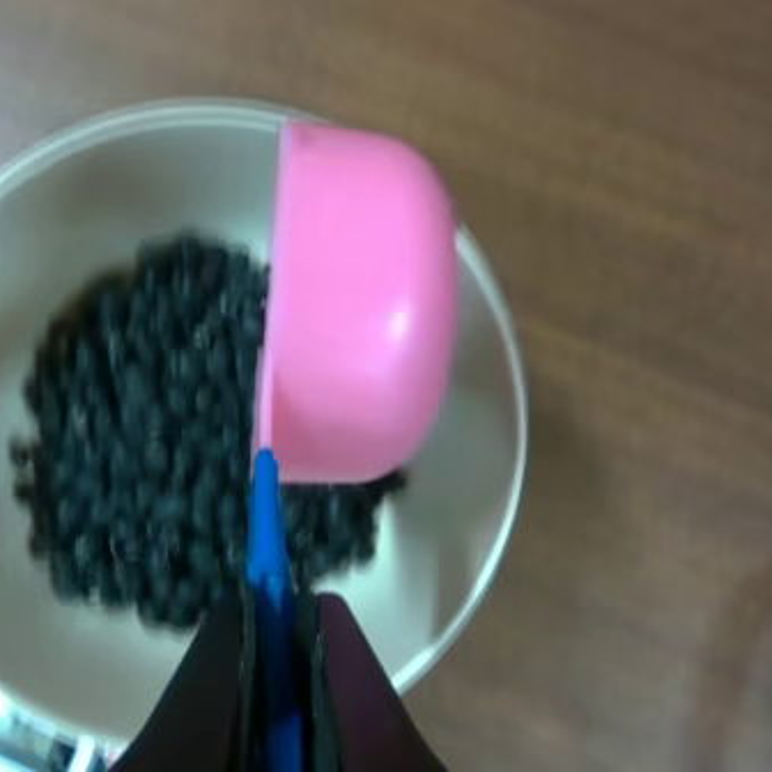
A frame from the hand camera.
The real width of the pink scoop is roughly 33 mm.
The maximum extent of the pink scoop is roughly 64 mm.
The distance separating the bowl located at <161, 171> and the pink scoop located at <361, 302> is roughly 121 mm.
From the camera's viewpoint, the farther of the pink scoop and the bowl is the bowl.
